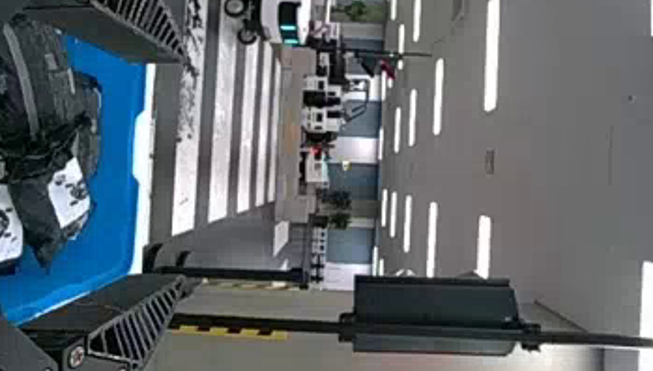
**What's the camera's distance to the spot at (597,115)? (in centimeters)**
~257.5 centimeters

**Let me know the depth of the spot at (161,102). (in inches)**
~92.7 inches

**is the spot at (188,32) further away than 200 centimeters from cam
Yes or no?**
Yes

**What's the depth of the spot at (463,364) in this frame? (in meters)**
~2.463 meters

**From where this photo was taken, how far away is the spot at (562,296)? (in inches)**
~113.5 inches

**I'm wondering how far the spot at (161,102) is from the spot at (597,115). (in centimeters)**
~273.3 centimeters

